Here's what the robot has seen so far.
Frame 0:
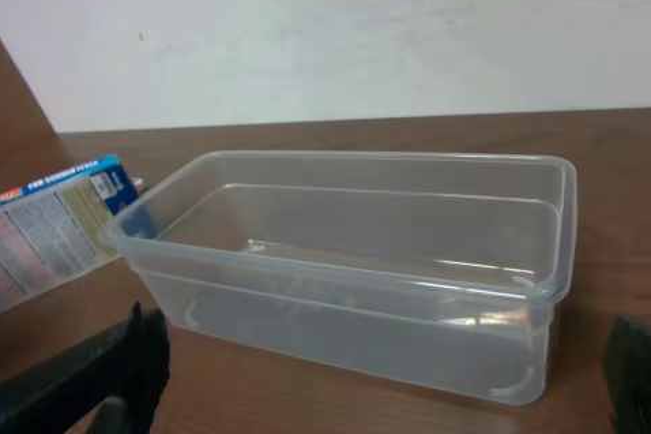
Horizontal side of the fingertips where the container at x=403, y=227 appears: right
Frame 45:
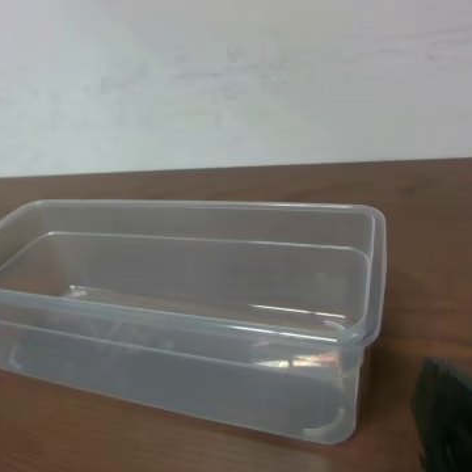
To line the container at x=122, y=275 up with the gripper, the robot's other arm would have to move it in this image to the right.
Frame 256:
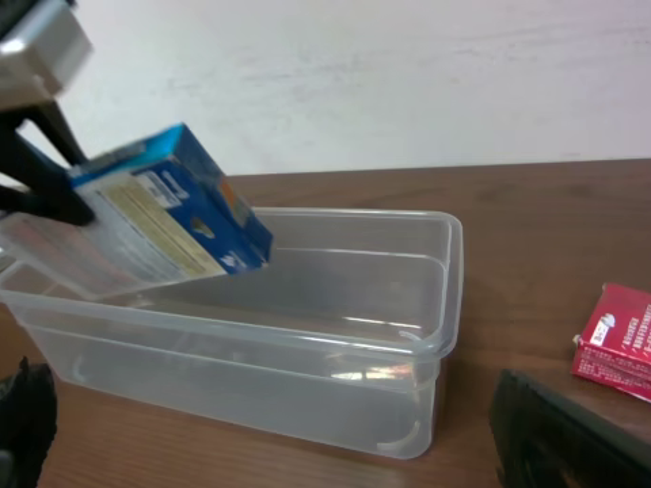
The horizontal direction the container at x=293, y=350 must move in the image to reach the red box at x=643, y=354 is right.
